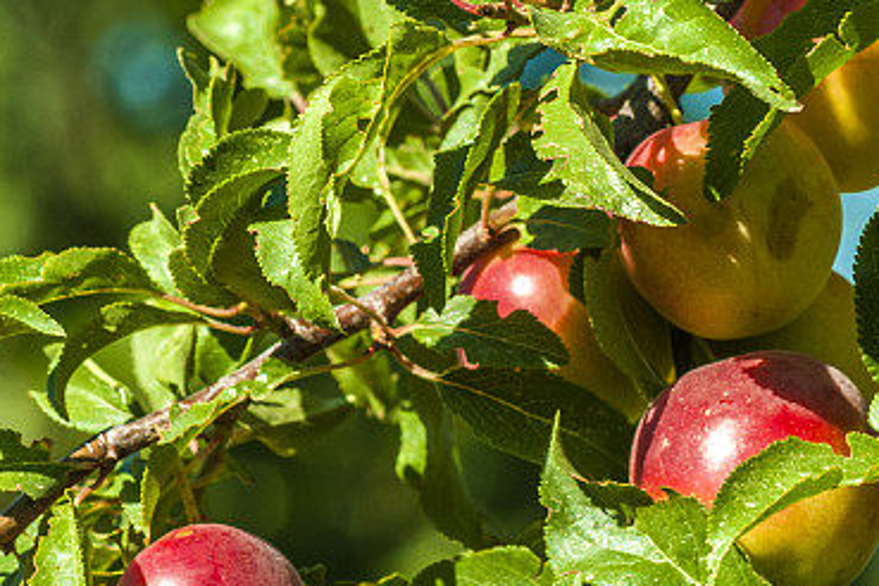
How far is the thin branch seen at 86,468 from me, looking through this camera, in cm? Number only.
49.1

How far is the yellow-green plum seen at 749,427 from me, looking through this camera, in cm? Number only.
47.0

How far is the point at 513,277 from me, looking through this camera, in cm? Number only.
52.9

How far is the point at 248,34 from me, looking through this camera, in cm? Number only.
58.9

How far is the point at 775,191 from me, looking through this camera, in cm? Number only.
49.0

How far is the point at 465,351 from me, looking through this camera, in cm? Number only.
49.4

